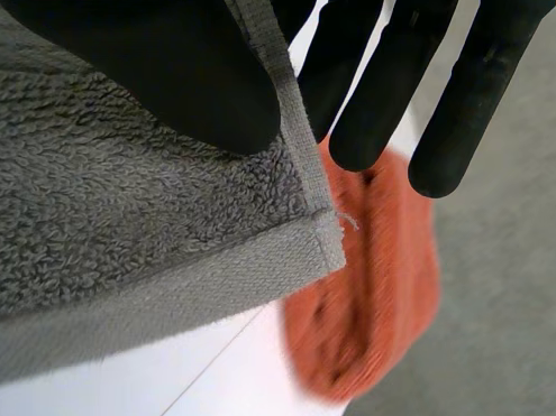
depth check: the orange cloth located at (371, 288) vs the point at (525, 121), which is farther
point at (525, 121)
For this image, determine the depth of the point at (476, 305). (in centimeters) No need to be exact. Digits only.
70
Report the depth value at the point at (403, 177). (in centimeters) No need to be exact. Digits only.
29
Need depth of the point at (274, 325) from the camera. (in centimeters) No need to be exact. Digits only.
29
